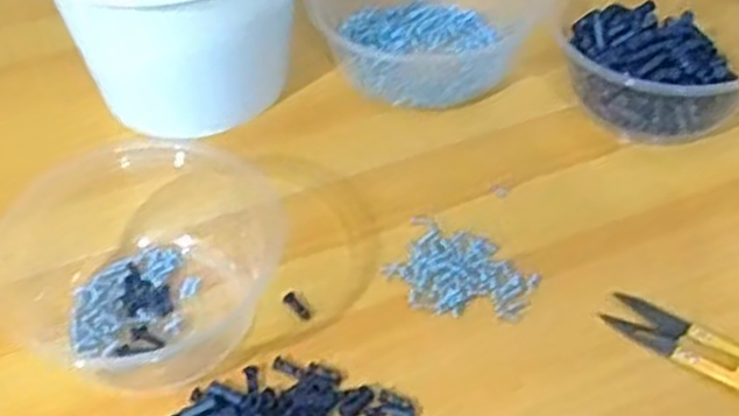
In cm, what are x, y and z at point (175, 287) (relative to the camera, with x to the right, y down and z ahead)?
(-9.8, 4.0, 46.1)

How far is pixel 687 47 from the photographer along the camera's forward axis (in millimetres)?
535

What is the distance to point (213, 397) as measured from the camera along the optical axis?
1.362ft

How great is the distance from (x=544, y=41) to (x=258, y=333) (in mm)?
260

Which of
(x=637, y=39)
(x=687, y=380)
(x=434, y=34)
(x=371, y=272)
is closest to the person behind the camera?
(x=687, y=380)

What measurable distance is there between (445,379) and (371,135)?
16.4cm

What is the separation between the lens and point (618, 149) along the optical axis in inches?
20.30

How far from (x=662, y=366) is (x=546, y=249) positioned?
3.18 inches

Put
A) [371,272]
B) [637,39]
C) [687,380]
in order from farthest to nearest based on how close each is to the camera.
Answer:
[637,39], [371,272], [687,380]

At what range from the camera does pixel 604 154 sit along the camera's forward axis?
1.690 feet

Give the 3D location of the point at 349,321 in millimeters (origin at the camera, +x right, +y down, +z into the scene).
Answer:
(-10, 55, 451)

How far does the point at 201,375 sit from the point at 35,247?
0.113m

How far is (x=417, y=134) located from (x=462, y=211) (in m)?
0.064

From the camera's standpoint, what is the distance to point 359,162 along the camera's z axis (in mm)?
526

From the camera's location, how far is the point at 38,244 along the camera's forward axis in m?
0.459

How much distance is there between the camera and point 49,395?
16.59 inches

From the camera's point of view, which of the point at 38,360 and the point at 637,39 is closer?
the point at 38,360

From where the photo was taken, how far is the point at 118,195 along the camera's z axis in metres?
0.482

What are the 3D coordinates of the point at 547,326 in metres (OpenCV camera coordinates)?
(0.085, 0.057, 0.447)

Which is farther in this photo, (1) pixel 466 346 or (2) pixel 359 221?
(2) pixel 359 221

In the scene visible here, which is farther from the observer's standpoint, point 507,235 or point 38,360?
point 507,235

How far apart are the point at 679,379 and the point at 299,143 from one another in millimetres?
236

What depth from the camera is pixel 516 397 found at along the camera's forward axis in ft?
1.377
